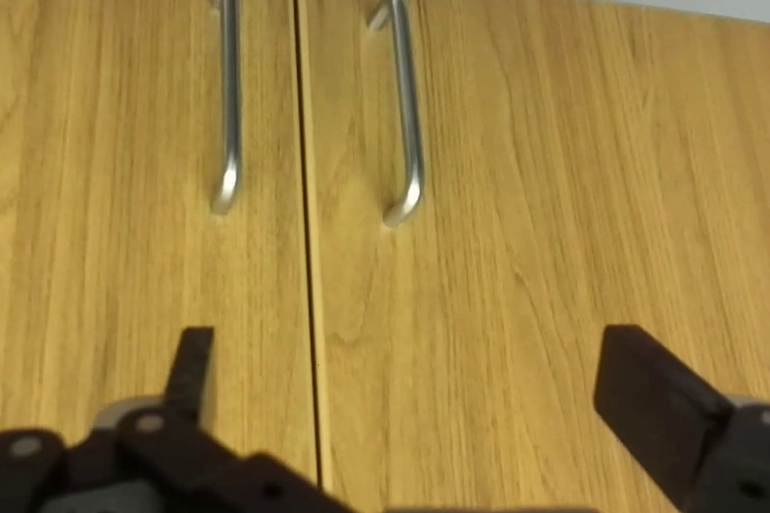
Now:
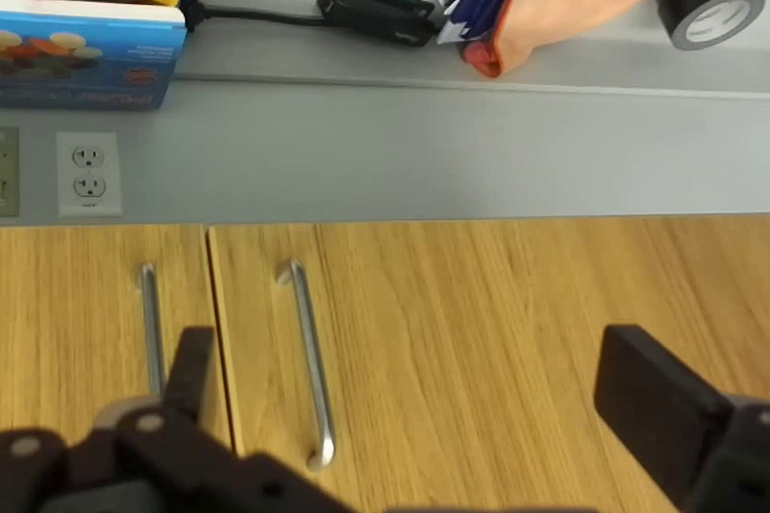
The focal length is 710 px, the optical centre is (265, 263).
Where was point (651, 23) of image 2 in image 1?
out of view
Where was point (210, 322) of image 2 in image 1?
[290, 55]
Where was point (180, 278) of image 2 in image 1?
[261, 6]
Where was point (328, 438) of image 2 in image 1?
[415, 182]
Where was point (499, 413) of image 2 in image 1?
[601, 203]
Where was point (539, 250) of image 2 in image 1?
[667, 42]
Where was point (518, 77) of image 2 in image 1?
out of view
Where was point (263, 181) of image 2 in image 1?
hidden
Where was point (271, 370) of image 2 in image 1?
[353, 117]
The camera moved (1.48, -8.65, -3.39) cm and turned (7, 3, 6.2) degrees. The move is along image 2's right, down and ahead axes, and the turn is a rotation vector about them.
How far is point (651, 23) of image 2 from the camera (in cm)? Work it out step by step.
Match in image 1: out of view, so can't triangulate
Estimated depth ≈ 106.1 cm
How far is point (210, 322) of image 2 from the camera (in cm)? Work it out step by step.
Match in image 1: (290, 55)
Lens distortion: small
Corrected for the turn = (290, 55) rotated by (-7, -3, -6.2) degrees = (235, 147)
Disparity in y = 147 - 322 = -175 px
Pixels from centre = 147 - 263 = -116 px
Depth = (focal length × move down - pixels from centre × move ahead) / disparity = (710 × (-8.65) - (-116) × (-3.39)) / (-175) = (-6141.5 - 393.24) / (-175) = -6534.74 / (-175) = 37.3 cm
